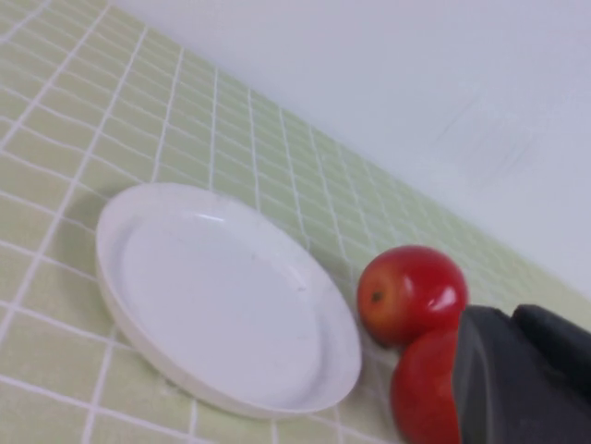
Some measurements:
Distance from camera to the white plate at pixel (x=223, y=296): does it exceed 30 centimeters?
yes
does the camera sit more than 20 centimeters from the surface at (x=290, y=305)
yes
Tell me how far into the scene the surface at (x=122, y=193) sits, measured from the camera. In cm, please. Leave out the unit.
34
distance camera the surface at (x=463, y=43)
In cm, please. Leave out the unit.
72
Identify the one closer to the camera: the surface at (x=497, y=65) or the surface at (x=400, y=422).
surface at (x=400, y=422)
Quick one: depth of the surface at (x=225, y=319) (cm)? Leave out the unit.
34
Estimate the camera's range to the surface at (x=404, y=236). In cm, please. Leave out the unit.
65
